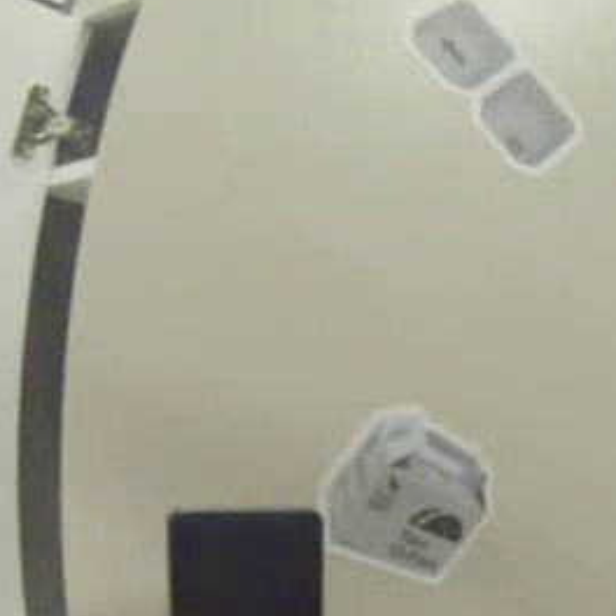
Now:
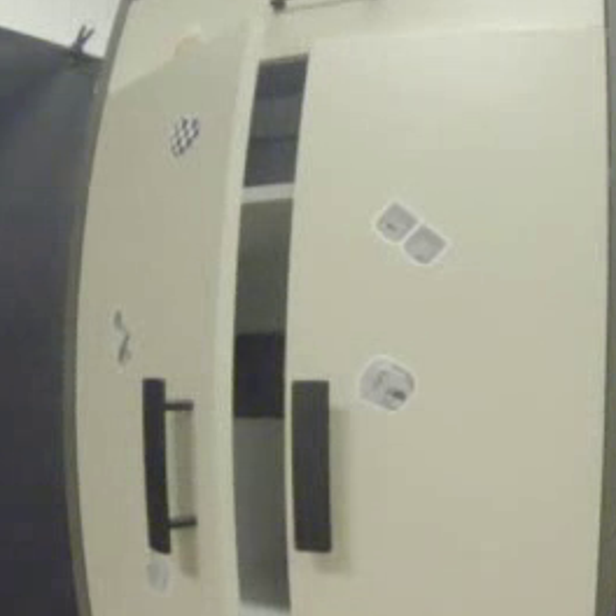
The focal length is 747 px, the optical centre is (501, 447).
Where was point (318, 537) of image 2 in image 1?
out of view
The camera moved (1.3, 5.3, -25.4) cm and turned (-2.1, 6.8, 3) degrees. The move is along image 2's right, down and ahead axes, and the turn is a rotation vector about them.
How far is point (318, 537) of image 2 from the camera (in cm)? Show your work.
In image 1: out of view, so can't triangulate
Depth by eye ≈ 57.6 cm
